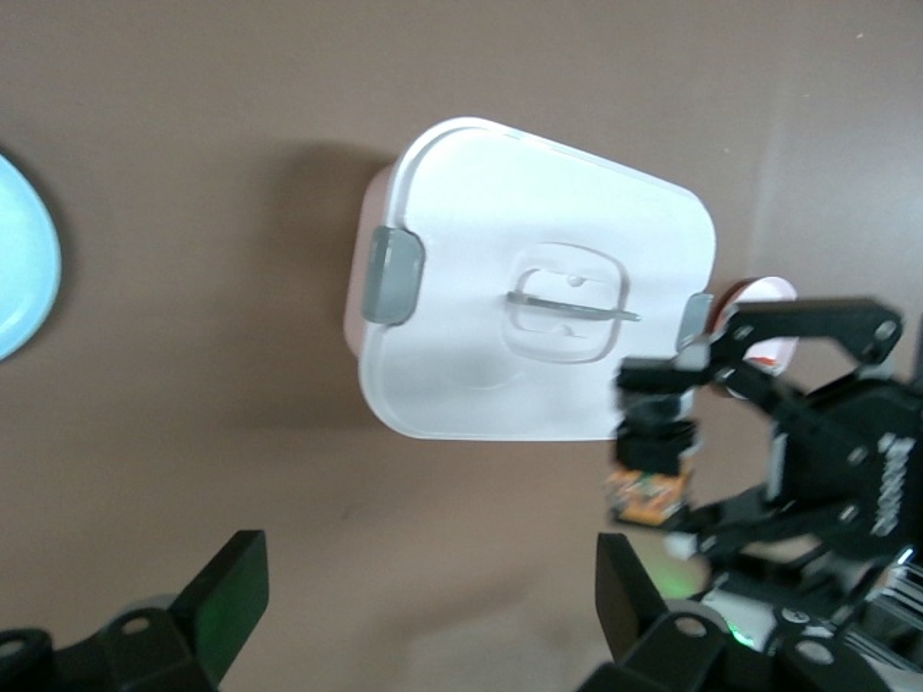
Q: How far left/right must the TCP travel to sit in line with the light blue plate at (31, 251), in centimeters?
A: 30.5 cm to the left
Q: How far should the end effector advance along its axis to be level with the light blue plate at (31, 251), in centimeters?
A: 24.6 cm
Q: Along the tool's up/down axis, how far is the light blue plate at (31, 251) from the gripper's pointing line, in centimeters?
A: 11.4 cm up
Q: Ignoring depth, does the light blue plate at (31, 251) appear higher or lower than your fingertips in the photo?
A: higher
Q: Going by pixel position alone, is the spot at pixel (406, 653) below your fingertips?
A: yes
